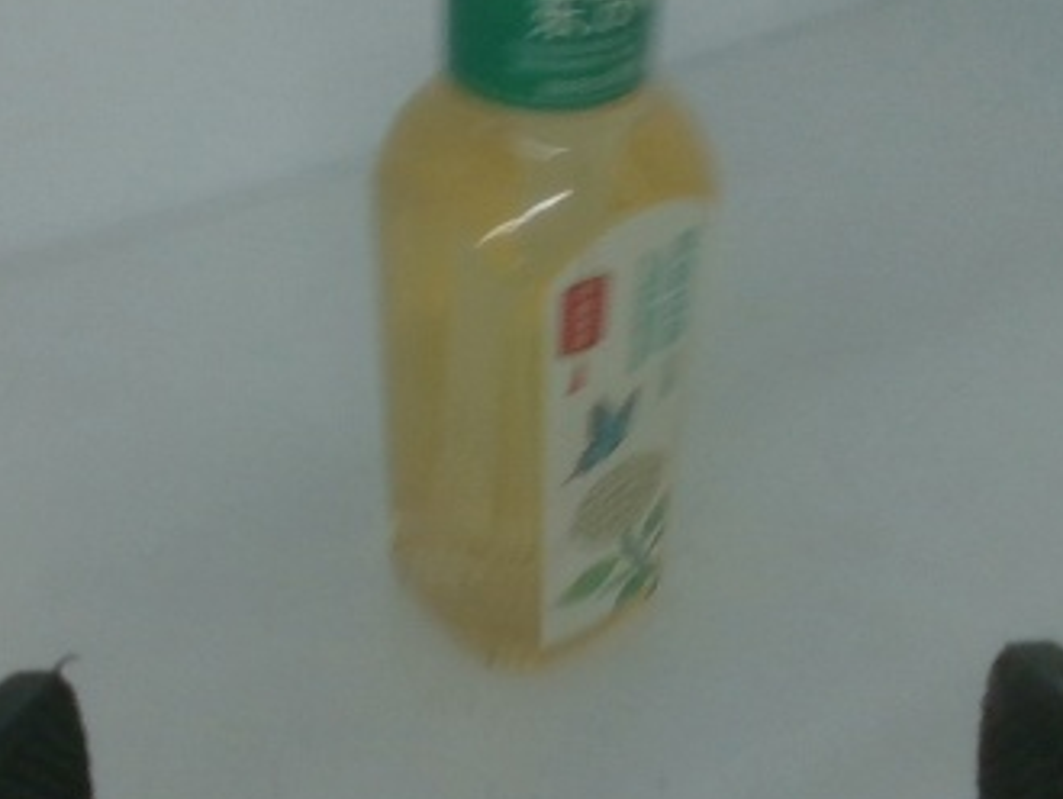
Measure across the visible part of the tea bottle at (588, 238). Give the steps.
Physical size ≈ 6.7 cm
Edges: (378, 238), (707, 238)
Size in pixels = 707 - 378 = 329 px
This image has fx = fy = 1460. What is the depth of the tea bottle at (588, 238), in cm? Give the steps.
Depth = focal length × physical size / size in pixels = 1460 × 6.7 / 329 = 29.7 cm
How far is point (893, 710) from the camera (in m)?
0.36
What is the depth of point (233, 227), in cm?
51.1
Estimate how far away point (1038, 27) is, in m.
0.62
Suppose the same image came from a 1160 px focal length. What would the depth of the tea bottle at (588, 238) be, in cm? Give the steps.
Depth = focal length × physical size / size in pixels = 1160 × 6.7 / 329 = 23.6 cm
